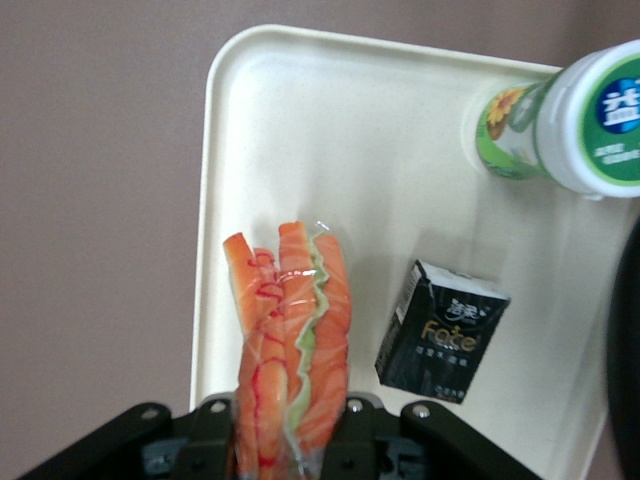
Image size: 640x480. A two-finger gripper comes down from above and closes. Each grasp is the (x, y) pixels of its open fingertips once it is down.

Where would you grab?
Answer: [[365, 312], [493, 345]]

